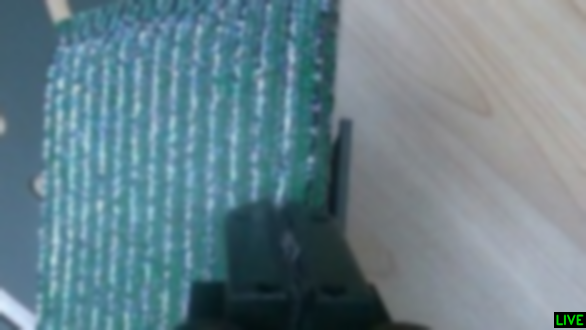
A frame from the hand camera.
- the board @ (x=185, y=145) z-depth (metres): 0.145
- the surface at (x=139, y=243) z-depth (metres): 0.154
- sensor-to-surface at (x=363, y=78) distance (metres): 0.215
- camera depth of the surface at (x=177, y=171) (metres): 0.146
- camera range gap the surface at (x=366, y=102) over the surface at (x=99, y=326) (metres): 0.056
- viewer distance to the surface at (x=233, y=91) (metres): 0.136
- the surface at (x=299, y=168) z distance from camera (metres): 0.122
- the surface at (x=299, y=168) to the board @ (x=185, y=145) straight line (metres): 0.037
